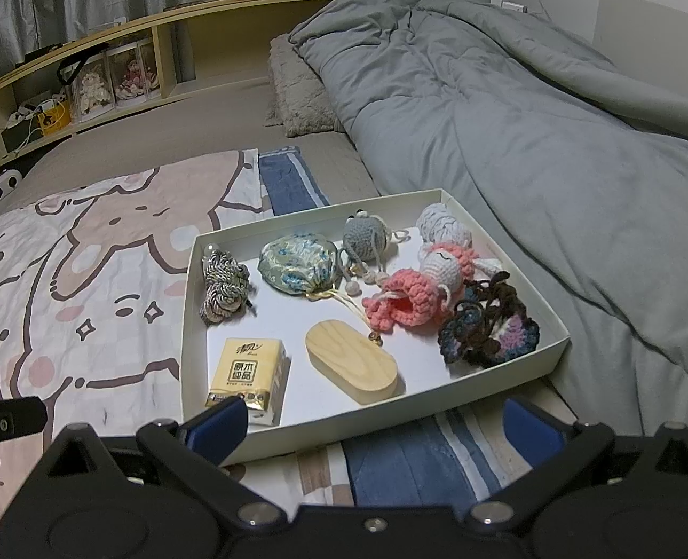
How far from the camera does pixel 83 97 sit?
1.04 meters

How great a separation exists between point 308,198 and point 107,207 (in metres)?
0.38

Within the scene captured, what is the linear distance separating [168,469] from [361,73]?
2.626ft

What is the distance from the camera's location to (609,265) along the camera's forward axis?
27.7cm

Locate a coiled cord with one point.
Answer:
[224,286]

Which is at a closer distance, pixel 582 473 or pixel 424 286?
pixel 582 473

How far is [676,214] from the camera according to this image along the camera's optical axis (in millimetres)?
283

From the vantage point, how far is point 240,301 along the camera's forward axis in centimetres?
40.9

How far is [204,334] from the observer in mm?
383

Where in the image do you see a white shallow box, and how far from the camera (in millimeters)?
(195, 305), 388 millimeters

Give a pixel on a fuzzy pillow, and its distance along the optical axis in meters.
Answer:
(299, 96), 0.857 meters

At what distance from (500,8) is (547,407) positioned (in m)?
0.89

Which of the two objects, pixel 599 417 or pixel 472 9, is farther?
pixel 472 9

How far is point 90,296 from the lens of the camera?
45.5 centimetres

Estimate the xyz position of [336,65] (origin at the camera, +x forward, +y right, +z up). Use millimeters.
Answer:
(760, -24, 455)

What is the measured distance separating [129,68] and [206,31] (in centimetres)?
31.3

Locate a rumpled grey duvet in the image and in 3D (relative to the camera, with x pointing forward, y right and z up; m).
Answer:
(558, 144), at (0.398, 0.247, 0.162)

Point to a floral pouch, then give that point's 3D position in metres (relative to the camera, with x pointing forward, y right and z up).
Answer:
(299, 265), at (0.421, -0.048, 0.015)

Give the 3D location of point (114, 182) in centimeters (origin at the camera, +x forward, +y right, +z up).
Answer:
(69.0, -46.7, 19.9)

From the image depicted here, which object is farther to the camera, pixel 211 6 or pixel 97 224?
pixel 211 6

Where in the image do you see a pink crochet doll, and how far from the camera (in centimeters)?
(424, 289), 34.9 centimeters

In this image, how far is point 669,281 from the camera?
238 mm

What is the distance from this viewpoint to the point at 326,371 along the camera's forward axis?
0.34 m
